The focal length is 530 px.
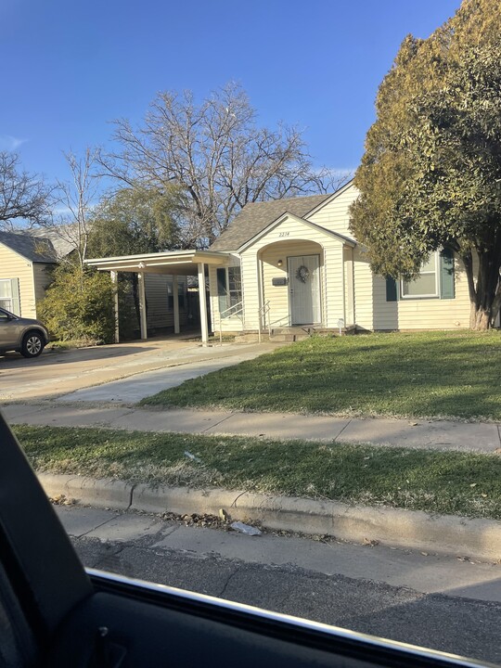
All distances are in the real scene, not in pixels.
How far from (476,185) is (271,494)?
29.1 ft

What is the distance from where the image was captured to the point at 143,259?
17.6m

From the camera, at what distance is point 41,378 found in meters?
11.5

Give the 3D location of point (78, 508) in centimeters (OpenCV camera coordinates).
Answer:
(-158, 160, 481)

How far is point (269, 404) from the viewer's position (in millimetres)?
7523

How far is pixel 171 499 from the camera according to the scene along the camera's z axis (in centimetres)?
463

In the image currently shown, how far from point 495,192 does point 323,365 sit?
4989 mm

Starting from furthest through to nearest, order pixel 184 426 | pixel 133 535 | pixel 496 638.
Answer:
pixel 184 426
pixel 133 535
pixel 496 638

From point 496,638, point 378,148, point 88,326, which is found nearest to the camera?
point 496,638

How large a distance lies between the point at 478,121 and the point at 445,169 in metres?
1.15

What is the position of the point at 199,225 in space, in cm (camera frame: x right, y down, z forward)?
(-283, -605, 2941)

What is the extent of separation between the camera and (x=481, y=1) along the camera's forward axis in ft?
38.8

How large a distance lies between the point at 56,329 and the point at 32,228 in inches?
605

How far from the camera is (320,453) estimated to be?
17.4 feet

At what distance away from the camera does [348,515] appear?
13.2 ft

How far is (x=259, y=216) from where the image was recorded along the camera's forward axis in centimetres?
2100

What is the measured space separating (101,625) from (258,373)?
880 centimetres

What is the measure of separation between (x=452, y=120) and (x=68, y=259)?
15.7m

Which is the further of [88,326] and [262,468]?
[88,326]

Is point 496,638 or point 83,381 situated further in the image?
point 83,381

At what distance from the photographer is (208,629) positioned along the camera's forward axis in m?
1.21

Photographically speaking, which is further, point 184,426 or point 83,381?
point 83,381

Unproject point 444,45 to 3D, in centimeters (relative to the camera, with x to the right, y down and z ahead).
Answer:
(473, -701, 1279)
